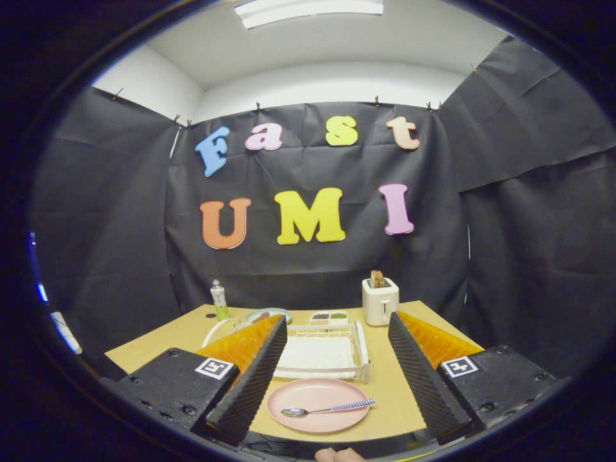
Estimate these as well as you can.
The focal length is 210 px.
If you stretched a string from the spot at pixel 283,115 straight to the spot at pixel 465,173, how long would it be, in cm? Round it.
It's about 120 cm.
Given the spot at pixel 283,115 and the spot at pixel 465,173, return the one closer to the camera.
Pretty sure it's the spot at pixel 465,173.
Check whether the distance from the camera to the spot at pixel 264,288 is below 50 cm.
no
How far is the spot at pixel 208,141 from me, looking through this camera, in cm? Round it.
114 cm from the camera.
Compute the depth of the spot at pixel 278,249 in camera coordinates. Use cm. Round it.
105 cm.
Does the spot at pixel 330,260 fall at a range of less than 200 cm from the camera?
yes
